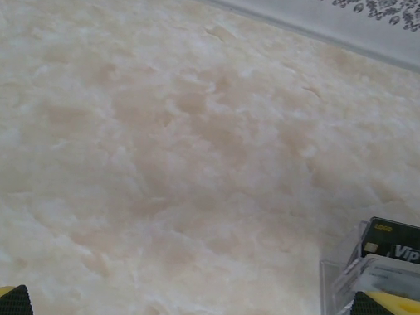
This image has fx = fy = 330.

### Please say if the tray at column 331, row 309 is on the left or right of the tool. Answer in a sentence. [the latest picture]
The side of the gripper that the tray at column 331, row 309 is on is the right.

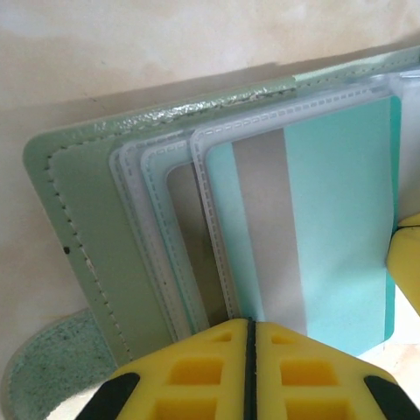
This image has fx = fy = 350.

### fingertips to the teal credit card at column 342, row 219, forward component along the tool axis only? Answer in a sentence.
The along-axis distance from the fingertips to the teal credit card at column 342, row 219 works out to 16 mm.

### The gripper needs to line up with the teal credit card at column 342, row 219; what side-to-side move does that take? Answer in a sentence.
Lining my fingers up with the teal credit card at column 342, row 219 takes a sideways move of 25 mm right.

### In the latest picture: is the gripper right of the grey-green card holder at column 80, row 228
yes

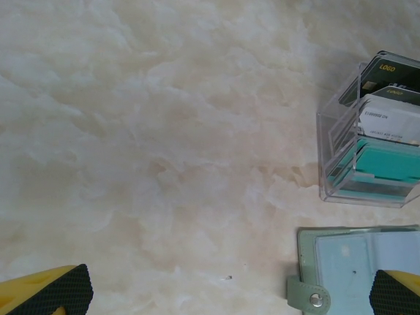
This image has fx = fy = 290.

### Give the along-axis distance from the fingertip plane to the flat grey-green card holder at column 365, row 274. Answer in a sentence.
The along-axis distance from the fingertips to the flat grey-green card holder at column 365, row 274 works out to 139 mm.

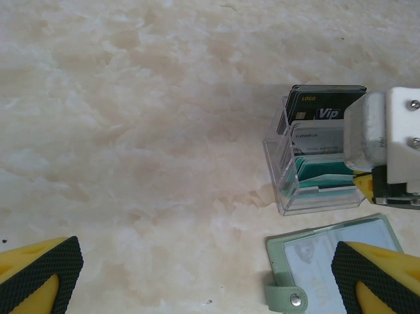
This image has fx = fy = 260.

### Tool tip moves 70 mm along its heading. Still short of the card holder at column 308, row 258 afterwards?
yes

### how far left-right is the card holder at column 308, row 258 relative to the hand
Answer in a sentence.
With respect to the gripper tips, the lateral displacement of the card holder at column 308, row 258 is 107 mm right.

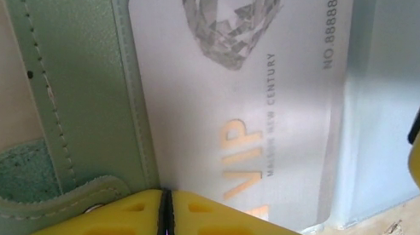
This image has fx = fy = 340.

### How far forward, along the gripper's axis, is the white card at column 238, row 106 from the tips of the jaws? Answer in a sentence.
Moving straight along its axis, the tool tip reaches the level of the white card at column 238, row 106 after 7 mm.

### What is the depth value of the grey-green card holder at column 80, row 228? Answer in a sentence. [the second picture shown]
The distance from the camera to the grey-green card holder at column 80, row 228 is 71 mm.

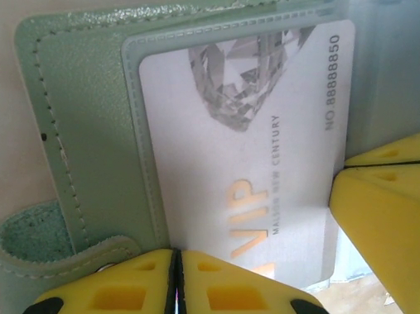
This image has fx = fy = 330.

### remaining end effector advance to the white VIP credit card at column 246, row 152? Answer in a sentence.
The fingertips would draw level with the white VIP credit card at column 246, row 152 after a forward move of 7 mm.

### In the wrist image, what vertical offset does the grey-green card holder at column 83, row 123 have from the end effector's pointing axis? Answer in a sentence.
The TCP, moving up or down in the tool frame to center on the grey-green card holder at column 83, row 123, needs to go 46 mm up.

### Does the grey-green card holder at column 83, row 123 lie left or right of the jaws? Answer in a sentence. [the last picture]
Relative to the gripper, the grey-green card holder at column 83, row 123 is on the left.

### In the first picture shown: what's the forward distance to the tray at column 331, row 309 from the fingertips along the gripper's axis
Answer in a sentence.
Projected onto the approach axis, the distance from the fingertips to the tray at column 331, row 309 comes to 155 mm.

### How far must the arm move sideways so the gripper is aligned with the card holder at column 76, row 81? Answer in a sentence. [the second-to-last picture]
The side offset from the fingertips to the card holder at column 76, row 81 works out to 19 mm left.

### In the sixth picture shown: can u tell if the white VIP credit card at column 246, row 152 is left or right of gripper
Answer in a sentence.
Measured against the claw, the white VIP credit card at column 246, row 152 lies right.

